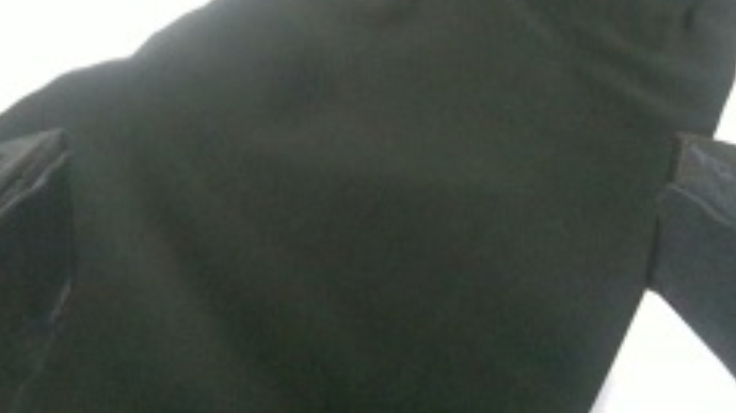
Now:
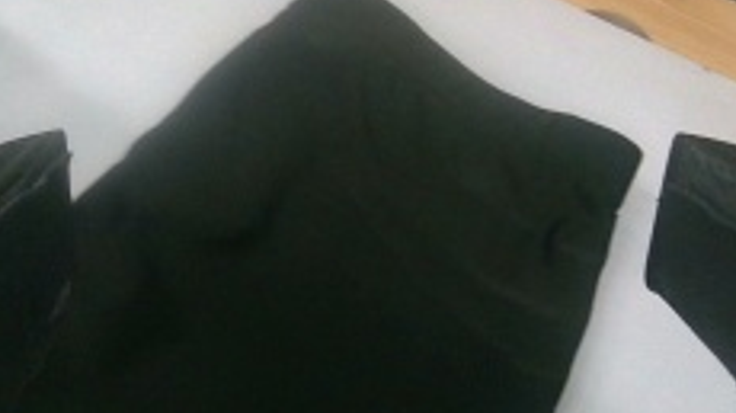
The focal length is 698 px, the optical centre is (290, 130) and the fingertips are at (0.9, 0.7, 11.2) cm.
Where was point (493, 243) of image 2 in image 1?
[633, 21]
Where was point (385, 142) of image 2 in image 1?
out of view
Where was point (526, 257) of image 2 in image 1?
[667, 32]
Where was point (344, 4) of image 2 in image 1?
out of view
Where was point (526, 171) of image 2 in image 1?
out of view
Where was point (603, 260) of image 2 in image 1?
out of view
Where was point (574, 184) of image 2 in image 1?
out of view
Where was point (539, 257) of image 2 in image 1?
[680, 32]
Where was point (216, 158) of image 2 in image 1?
out of view
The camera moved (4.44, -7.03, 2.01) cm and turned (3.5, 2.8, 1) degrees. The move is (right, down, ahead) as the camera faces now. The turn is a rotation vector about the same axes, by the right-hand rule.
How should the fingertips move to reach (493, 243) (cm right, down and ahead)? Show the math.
Match in image 1: (633, 21)
Lens distortion: small
With the camera's turn undone = (633, 21) rotated by (-3.5, -2.8, -1) degrees = (588, 61)
Parallax in y = 61 − 243 = -182 px
Pixels from centre = 61 − 130 = -69 px
Depth = (focal length × move down − pixels from centre × move ahead) / parallax = (698 × (-7.03) − (-69) × 2.01) / (-182) = (-4906.94 − (-138.69)) / (-182) = -4768.25 / (-182) = 26.2 cm
Right of the camera = (x − centre x) × depth / focal length = (493 − 290) × 26.2 / 698 = 7.6 cm
Down from the camera = (y − centre y) × depth / focal length = (243 − 130) × 26.2 / 698 = 4.2 cm
Offset = (right, down, depth) − fingertips = (7.6, 4.2, 26.2) − (0.9, 0.7, 11.2) = (6.7, 3.5, 15.0) cm
Between the fingers? no
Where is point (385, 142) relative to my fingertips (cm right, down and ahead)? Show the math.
Match in image 1: out of view, so can't triangulate
Estimated depth ≈ 28.5 cm
Right of the camera = (x − centre x) × depth / focal length = (385 − 290) × 28.5 / 698 = 3.9 cm
Down from the camera = (y − centre y) × depth / focal length = (142 − 130) × 28.5 / 698 = 0.5 cm
Offset = (right, down, depth) − fingertips = (3.9, 0.5, 28.5) − (0.9, 0.7, 11.2) = (3.0, -0.2, 17.3) cm
Between the fingers? no
